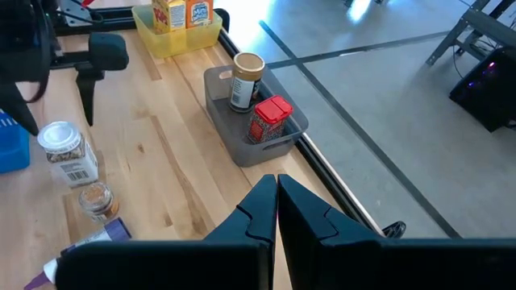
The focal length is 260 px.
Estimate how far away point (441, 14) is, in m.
3.509
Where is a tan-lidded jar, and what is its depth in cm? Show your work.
Position in the image: (250, 64)
Endpoints: (244, 112), (250, 53)
Apparent size = √((250 − 244)² + (112 − 53)²) = 59 px
Real size ≈ 11.6 cm
Distance from the camera = focal length × real size / apparent size = 260 × 11.6 / 59 = 51.1 cm
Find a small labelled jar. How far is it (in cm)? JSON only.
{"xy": [97, 200], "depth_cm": 34.3}
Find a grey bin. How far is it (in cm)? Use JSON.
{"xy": [250, 153], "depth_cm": 44.5}
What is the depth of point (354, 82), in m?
2.222
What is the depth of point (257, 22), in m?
2.513
